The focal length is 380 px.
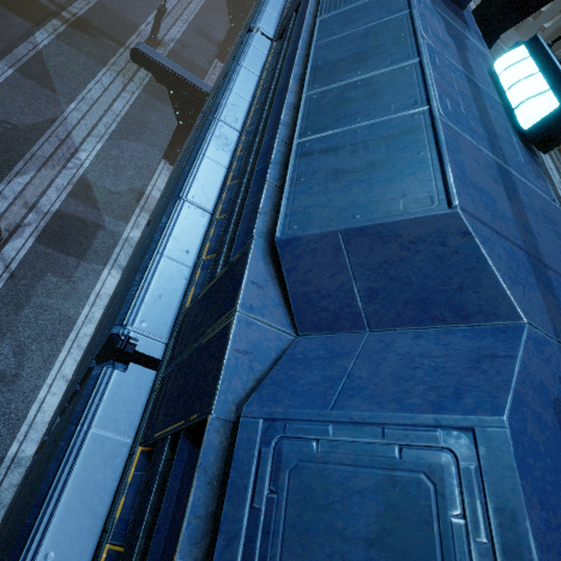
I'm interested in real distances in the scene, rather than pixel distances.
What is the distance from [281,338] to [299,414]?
1.74ft

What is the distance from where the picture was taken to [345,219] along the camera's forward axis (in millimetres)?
2048

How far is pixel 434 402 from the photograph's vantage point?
1.40 m

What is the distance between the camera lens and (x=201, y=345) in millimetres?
2167

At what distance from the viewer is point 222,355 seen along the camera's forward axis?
1803mm

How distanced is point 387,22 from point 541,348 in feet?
10.1

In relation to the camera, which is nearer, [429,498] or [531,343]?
[429,498]

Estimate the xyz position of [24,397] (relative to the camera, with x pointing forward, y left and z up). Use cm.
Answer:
(1208, 833, -379)

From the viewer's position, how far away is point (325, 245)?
6.69 ft

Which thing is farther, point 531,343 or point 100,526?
point 100,526

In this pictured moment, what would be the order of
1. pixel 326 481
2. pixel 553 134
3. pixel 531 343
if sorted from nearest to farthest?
pixel 326 481
pixel 531 343
pixel 553 134

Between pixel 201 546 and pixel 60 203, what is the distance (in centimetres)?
1742

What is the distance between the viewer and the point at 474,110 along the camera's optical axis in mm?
2773

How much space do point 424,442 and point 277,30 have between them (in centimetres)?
700

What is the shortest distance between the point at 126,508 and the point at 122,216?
16.7m

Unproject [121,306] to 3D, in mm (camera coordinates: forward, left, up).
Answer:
(3190, 1359, -217)

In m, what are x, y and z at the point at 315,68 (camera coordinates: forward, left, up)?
(3.31, -0.30, 1.85)

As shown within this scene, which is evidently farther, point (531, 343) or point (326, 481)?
point (531, 343)

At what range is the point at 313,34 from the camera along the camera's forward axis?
13.3ft

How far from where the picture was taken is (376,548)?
118 cm

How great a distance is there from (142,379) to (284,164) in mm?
1879

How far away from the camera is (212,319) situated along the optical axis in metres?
2.21

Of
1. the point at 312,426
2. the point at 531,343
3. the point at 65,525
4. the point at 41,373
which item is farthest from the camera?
the point at 41,373
